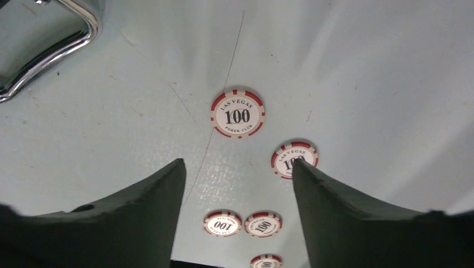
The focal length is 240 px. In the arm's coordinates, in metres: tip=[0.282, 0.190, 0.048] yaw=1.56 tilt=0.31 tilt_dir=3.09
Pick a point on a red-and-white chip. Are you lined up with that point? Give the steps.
Red-and-white chip: at (237, 111)
Spot straight below the gripper: (237, 126)
Offset right in the image ≈ 0.001 m
Offset up in the image ≈ 0.014 m
Image right, in the arm's axes = (cos(yaw), sin(yaw)) = (cos(1.56), sin(1.56)) = (0.011, 1.000)
Image up, in the arm's axes = (-sin(yaw), cos(yaw)) = (-1.000, 0.011)
Move = offset right × image right + offset up × image up = 0.001 × (0.011, 1.000) + 0.014 × (-1.000, 0.011) = (-0.014, 0.001) m
Goal = tip + move = (0.282, 0.190) + (-0.014, 0.001) = (0.268, 0.191) m
Length of the move = √((-0.014)² + 0.001²) = 0.014 m
Lined up (within 0.02 m)? 0.014 < 0.02, so yes
